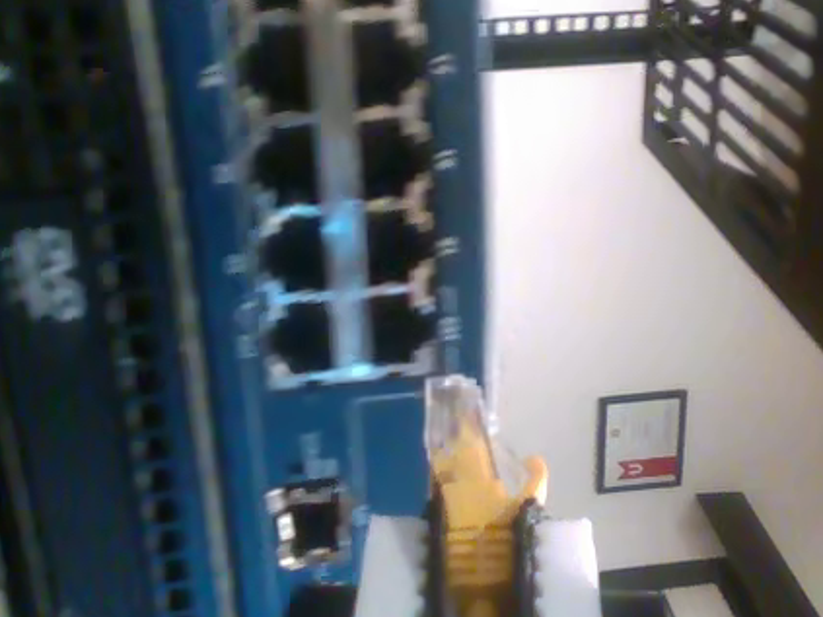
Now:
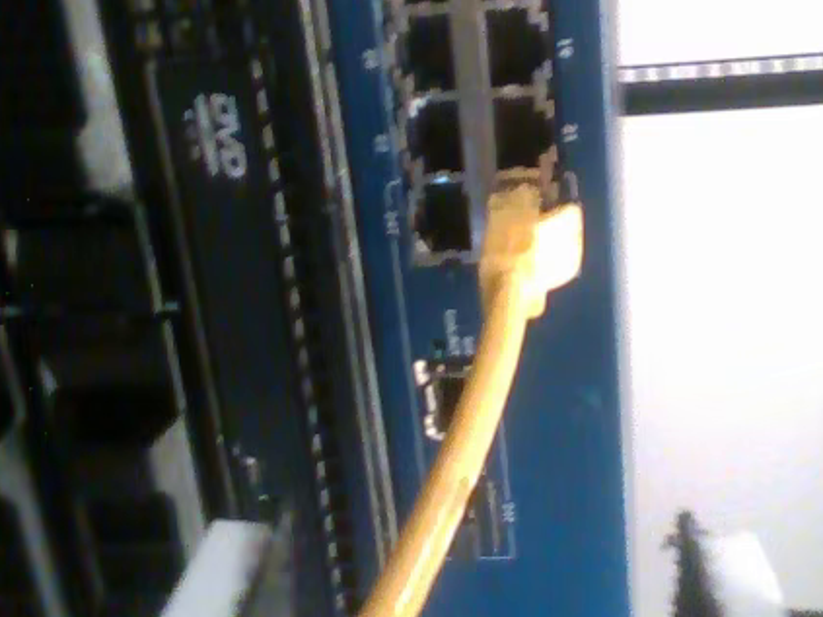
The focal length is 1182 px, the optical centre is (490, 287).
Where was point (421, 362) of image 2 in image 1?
[275, 491]
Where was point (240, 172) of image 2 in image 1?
[73, 313]
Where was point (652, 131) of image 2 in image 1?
hidden
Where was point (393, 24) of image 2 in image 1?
[251, 135]
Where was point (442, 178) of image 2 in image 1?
[305, 296]
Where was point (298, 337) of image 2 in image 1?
[142, 488]
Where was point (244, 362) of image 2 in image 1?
[75, 520]
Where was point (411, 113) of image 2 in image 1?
[270, 231]
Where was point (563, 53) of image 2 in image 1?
[443, 164]
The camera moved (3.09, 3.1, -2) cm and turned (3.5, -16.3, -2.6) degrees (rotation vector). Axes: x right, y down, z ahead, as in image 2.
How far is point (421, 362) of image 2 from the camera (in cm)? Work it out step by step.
Same point in image 1: (275, 491)
Lens distortion: small
With the camera's turn undone = (275, 491) rotated by (-3.5, 16.3, 2.6) degrees = (603, 561)
Parallax in y = 561 - 362 = 199 px
Pixels from centre = 561 - 287 = 274 px
Depth = (focal length * move down - pixels from centre * move ahead) / parallax = (1182 * 3.1 - 274 * (-2)) / 199 = (3664.2 - (-548)) / 199 = 4212.2 / 199 = 21.2 cm
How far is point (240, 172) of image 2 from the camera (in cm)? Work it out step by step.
Same point in image 1: (73, 313)
Lens distortion: small
With the camera's turn undone = (73, 313) rotated by (-3.5, 16.3, 2.6) degrees = (422, 372)
Parallax in y = 372 - 172 = 200 px
Pixels from centre = 372 - 287 = 85 px
Depth = (focal length * move down - pixels from centre * move ahead) / parallax = (1182 * 3.1 - 85 * (-2)) / 200 = (3664.2 - (-170)) / 200 = 3834.2 / 200 = 19.2 cm
